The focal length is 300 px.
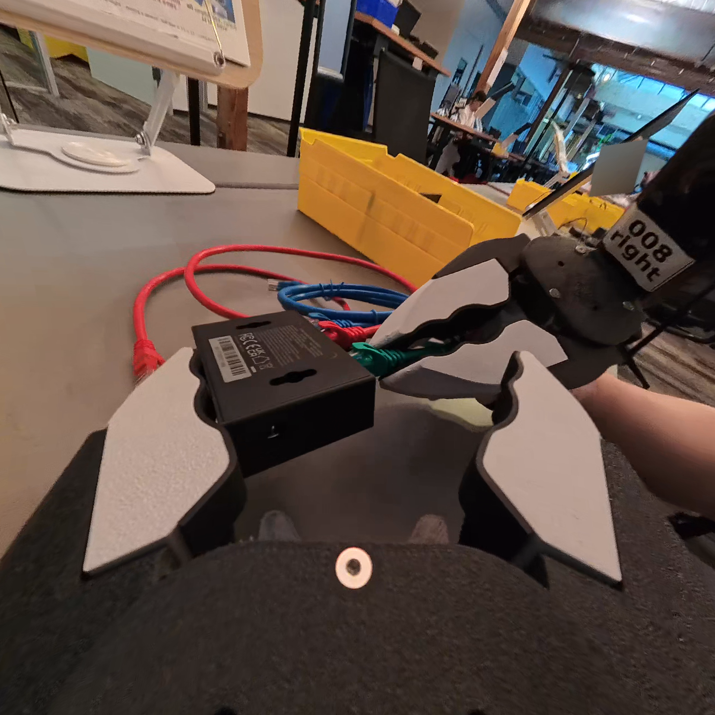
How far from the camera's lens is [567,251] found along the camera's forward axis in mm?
171

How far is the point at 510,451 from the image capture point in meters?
0.075

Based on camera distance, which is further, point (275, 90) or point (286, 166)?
point (275, 90)

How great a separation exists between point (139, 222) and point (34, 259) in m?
0.105

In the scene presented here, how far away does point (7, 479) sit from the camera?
132 millimetres

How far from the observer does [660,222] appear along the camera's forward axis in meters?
0.139

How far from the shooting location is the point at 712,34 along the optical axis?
12.117 ft

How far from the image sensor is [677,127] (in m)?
4.745

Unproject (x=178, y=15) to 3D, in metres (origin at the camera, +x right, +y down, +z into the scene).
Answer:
(-0.173, -0.332, 0.291)

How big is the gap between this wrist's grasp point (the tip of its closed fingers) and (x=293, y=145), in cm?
216.1

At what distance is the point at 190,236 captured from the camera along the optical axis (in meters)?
0.319

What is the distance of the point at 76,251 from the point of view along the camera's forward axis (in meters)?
0.248

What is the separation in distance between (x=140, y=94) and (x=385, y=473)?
484.0 cm

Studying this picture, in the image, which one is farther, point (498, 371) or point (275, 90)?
point (275, 90)

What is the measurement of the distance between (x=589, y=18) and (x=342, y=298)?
23.092ft

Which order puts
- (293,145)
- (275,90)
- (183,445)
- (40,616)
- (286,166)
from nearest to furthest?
(40,616) → (183,445) → (286,166) → (293,145) → (275,90)

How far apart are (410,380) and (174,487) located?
0.099 m

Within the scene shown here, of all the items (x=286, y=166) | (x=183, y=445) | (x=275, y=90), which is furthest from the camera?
(x=275, y=90)

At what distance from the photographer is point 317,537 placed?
0.507 feet

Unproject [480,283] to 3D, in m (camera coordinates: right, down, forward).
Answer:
(0.065, -0.039, 0.159)

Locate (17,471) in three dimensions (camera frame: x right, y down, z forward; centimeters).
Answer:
(-15.3, 5.1, 13.5)

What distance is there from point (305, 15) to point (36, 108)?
2318 millimetres

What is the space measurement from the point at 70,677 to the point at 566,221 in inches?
72.89

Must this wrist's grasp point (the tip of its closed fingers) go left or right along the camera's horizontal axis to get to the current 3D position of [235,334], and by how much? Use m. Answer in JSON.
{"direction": "left", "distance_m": 0.052}

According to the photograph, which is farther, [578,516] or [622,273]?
[622,273]

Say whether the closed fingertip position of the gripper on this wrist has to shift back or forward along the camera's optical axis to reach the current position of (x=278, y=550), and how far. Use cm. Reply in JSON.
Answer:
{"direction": "back", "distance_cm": 9.3}

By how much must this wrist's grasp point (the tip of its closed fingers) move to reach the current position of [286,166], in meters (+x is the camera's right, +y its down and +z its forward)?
(-0.148, -0.389, 0.481)
